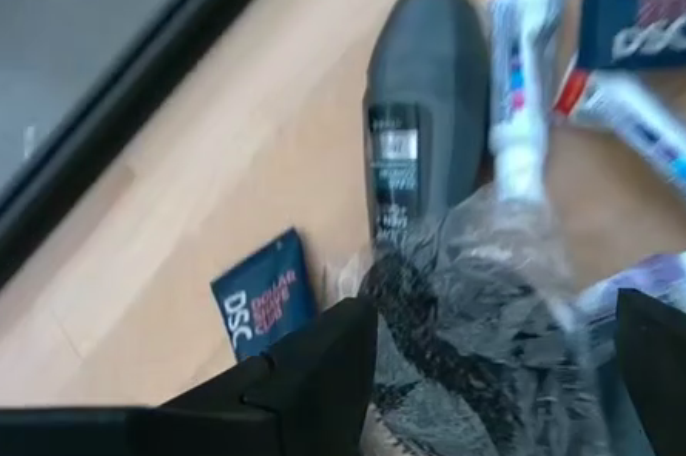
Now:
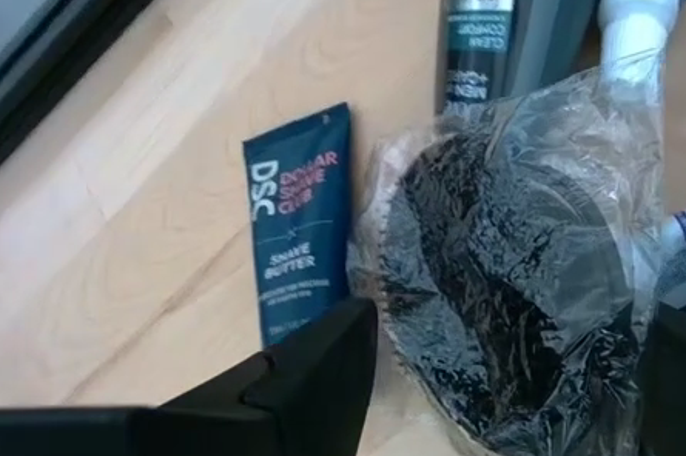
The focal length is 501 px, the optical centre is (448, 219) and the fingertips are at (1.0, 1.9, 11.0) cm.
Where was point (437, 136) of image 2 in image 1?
[377, 254]
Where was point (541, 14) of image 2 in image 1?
[440, 158]
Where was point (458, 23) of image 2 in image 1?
[379, 169]
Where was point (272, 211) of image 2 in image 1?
[250, 336]
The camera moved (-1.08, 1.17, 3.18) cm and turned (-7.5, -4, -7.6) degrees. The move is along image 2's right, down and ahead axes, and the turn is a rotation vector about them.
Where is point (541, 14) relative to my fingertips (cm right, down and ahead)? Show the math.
In image 1: (440, 158)
Lens distortion: small
With the camera's turn undone = (440, 158) rotated by (7.5, 4, 7.6) degrees = (488, 92)
Parallax in y = 92 − 14 = 78 px
Pixels from centre = 92 − 219 = -127 px
Depth = (focal length × move down − pixels from centre × move ahead) / parallax = (501 × 1.17 − (-127) × 3.18) / 78 = (586.17 − (-403.86)) / 78 = 990.03 / 78 = 12.7 cm
Right of the camera = (x − centre x) × depth / focal length = (541 − 448) × 12.7 / 501 = 2.4 cm
Down from the camera = (y − centre y) × depth / focal length = (14 − 219) × 12.7 / 501 = -5.2 cm
Offset = (right, down, depth) − fingertips = (2.4, -5.2, 12.7) − (1.0, 1.9, 11.0) = (1.4, -7.1, 1.7) cm
Would closing now pinch that exact spot? no
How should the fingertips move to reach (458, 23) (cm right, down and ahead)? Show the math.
In image 1: (379, 169)
Lens distortion: small
With the camera's turn undone = (379, 169) rotated by (7.5, 4, 7.6) degrees = (425, 96)
Parallax in y = 96 − 23 = 73 px
Pixels from centre = 96 − 219 = -123 px
Depth = (focal length × move down − pixels from centre × move ahead) / parallax = (501 × 1.17 − (-123) × 3.18) / 73 = (586.17 − (-391.14)) / 73 = 977.31 / 73 = 13.4 cm
Right of the camera = (x − centre x) × depth / focal length = (458 − 448) × 13.4 / 501 = 0.3 cm
Down from the camera = (y − centre y) × depth / focal length = (23 − 219) × 13.4 / 501 = -5.2 cm
Offset = (right, down, depth) − fingertips = (0.3, -5.2, 13.4) − (1.0, 1.9, 11.0) = (-0.7, -7.1, 2.4) cm
Would closing now pinch that exact spot? no
